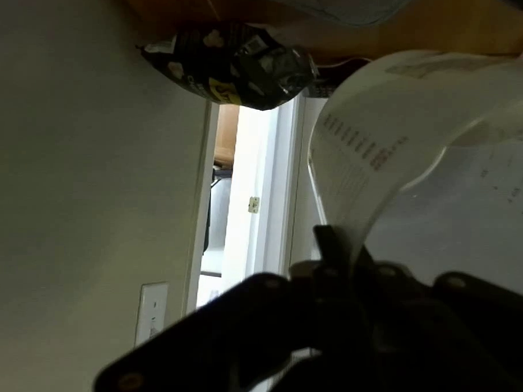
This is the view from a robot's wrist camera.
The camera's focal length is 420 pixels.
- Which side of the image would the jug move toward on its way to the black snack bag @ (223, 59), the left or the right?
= left
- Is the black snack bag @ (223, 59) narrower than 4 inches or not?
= yes
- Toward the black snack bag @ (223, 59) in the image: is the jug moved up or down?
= up
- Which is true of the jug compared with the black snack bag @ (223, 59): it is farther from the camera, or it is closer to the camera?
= closer
